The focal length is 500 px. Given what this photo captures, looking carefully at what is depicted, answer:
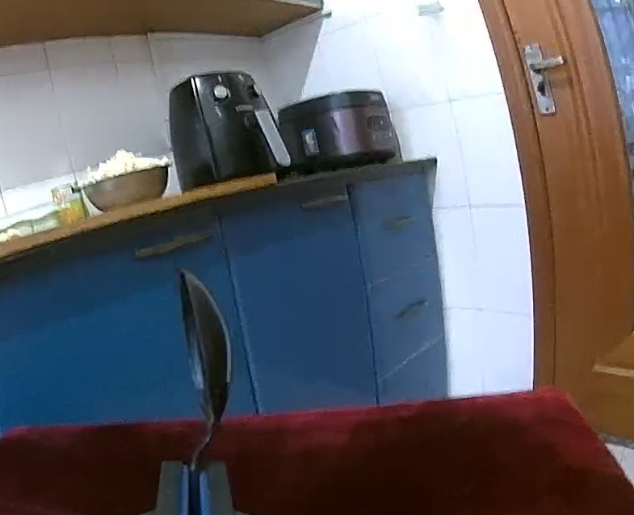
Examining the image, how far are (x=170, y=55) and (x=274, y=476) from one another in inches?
53.06

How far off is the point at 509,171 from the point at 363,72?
1.713 ft

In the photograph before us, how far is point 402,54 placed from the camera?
1357 millimetres

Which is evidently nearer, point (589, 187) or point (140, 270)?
point (140, 270)

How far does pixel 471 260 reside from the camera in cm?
139.6

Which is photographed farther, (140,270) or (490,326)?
(490,326)

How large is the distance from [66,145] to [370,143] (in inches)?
30.60

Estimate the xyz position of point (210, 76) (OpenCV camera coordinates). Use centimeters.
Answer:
(-22.6, -43.4, 110.0)

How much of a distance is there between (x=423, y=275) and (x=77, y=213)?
0.921 meters

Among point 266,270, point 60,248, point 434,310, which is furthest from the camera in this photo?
point 434,310

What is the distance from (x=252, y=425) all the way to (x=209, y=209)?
0.493m

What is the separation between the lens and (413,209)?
1.341 metres

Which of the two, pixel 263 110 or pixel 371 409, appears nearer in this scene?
pixel 371 409

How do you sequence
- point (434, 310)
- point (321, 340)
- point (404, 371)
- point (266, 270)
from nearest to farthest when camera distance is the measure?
point (266, 270) < point (321, 340) < point (404, 371) < point (434, 310)

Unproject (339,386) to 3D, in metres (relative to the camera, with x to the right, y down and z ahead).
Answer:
(0.056, 0.284, 1.089)

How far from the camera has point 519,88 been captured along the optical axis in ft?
3.831

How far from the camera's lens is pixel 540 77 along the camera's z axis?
1127 mm

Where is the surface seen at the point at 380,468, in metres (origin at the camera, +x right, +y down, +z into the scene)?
(0.049, 0.141, 0.319)

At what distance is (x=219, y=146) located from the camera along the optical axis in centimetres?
109.4

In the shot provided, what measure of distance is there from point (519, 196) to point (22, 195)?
1257 mm

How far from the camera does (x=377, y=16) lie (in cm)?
136.4

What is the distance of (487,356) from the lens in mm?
1422

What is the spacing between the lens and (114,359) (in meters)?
0.680
